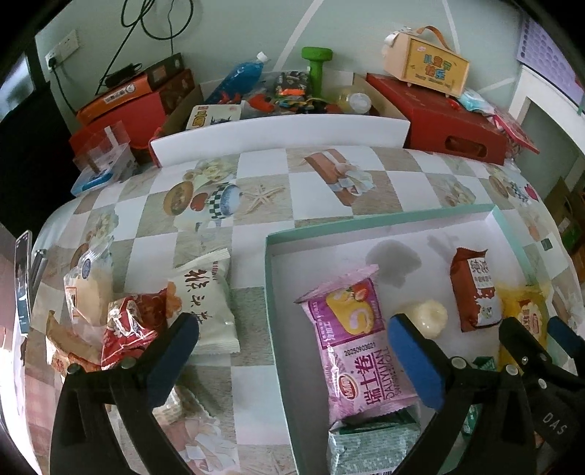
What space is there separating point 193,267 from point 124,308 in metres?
0.070

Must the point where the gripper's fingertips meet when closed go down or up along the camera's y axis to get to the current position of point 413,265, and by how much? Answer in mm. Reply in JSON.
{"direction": "up", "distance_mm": 22}

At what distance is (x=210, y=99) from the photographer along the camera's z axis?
16.91 inches

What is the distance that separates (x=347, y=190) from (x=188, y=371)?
0.769 feet

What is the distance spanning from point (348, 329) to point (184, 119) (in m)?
0.475

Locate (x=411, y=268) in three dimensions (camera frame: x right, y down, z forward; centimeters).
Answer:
(11.0, 1.5, 18.6)

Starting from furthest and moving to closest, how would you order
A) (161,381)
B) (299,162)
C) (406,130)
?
(406,130) > (299,162) > (161,381)

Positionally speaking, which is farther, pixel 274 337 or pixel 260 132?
pixel 260 132

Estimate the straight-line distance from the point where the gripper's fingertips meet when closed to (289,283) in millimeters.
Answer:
53

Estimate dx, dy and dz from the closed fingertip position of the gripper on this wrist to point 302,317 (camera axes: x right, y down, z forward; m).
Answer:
(0.009, 0.016, 0.037)

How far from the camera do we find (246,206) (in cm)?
22.7

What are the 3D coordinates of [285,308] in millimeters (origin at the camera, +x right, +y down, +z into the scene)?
(-5, 45, 172)

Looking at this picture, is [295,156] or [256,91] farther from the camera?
[256,91]

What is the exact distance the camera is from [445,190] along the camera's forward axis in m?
0.238

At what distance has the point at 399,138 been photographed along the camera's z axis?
29.3 cm

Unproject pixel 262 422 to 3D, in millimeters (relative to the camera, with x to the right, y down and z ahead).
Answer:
(-21, 125, 129)

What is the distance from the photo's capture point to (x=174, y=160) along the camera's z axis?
295 millimetres

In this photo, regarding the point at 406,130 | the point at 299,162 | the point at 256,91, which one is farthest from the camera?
the point at 256,91

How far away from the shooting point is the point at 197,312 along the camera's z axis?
0.513 feet

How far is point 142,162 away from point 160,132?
157mm

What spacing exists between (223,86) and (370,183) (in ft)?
1.356

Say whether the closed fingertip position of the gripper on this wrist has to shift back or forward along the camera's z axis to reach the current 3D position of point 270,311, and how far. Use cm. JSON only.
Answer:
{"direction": "forward", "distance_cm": 2.2}

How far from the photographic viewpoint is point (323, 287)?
0.163 m

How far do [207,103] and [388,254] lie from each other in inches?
20.90

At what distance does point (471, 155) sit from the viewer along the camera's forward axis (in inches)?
13.40

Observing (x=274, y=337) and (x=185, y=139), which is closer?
(x=274, y=337)

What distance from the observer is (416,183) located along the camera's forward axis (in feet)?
0.795
